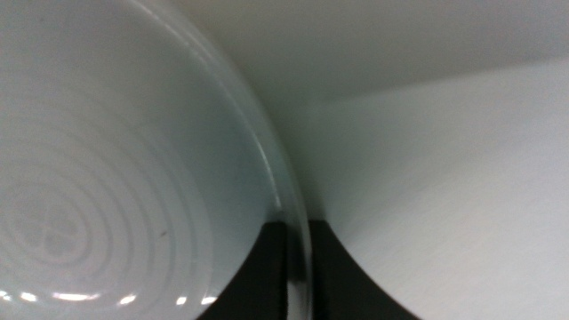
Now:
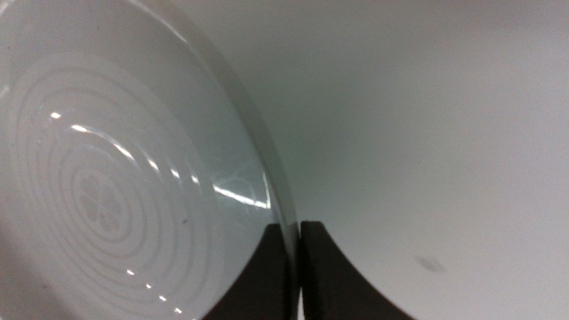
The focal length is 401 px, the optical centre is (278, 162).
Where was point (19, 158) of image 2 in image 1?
out of view
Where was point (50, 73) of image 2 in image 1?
out of view
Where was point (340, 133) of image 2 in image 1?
out of view
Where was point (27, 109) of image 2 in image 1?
out of view
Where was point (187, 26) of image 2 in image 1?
out of view
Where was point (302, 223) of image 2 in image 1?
on the gripper
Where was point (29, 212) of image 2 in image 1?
out of view
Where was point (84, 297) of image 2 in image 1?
out of view
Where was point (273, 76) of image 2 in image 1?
out of view
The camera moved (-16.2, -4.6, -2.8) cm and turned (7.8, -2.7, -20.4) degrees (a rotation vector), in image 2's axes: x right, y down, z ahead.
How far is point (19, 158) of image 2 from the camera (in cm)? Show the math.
In image 1: out of view, so can't triangulate
Estimated depth ≈ 15.2 cm
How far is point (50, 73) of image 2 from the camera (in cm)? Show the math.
In image 1: out of view, so can't triangulate
Estimated depth ≈ 13.1 cm
